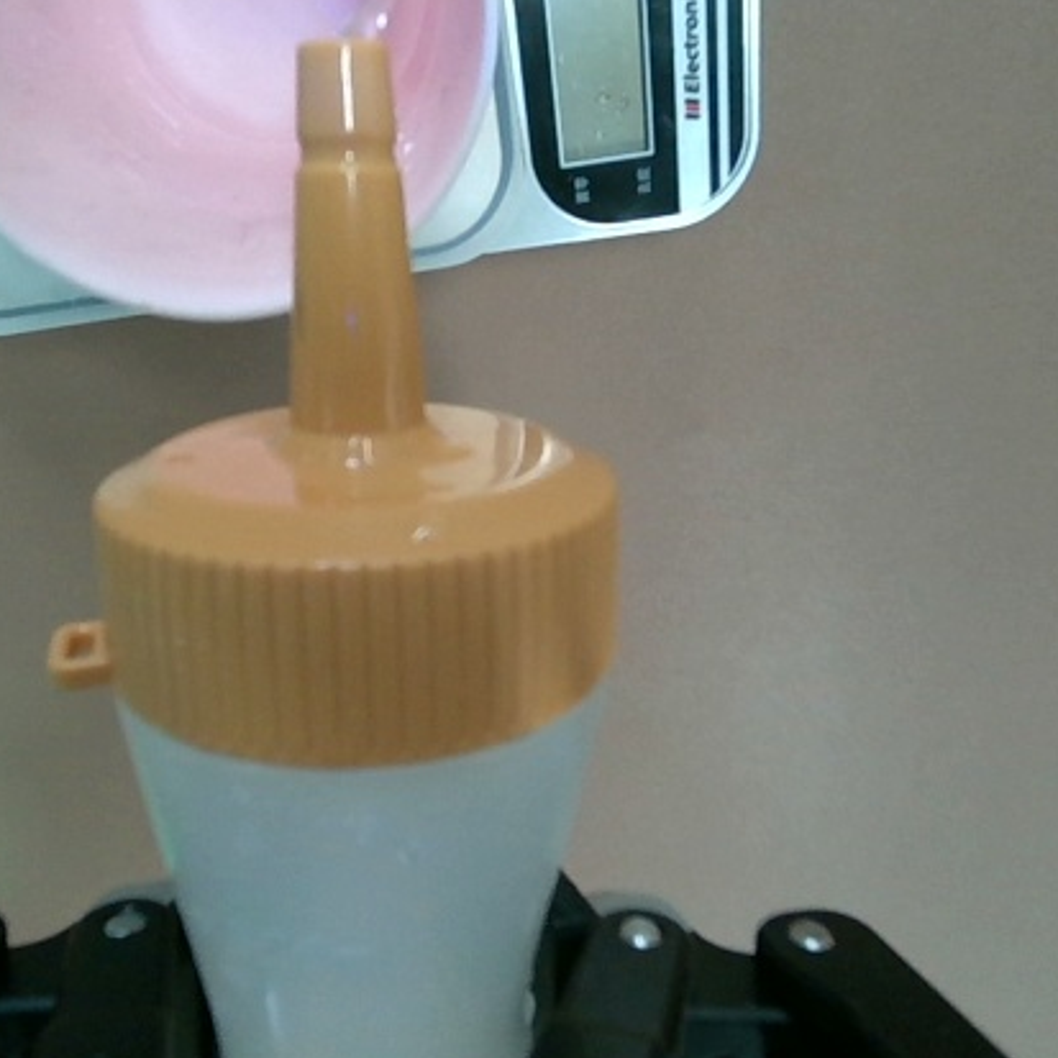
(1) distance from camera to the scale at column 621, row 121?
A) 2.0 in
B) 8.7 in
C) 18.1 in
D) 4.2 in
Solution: B
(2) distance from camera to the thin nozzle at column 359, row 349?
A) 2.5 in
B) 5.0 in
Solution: B
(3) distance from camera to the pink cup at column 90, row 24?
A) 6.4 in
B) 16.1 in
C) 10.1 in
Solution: A
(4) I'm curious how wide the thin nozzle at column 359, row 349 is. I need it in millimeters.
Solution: 14 mm
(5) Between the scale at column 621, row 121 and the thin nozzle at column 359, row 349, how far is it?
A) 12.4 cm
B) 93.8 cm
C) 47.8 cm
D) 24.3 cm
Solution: A
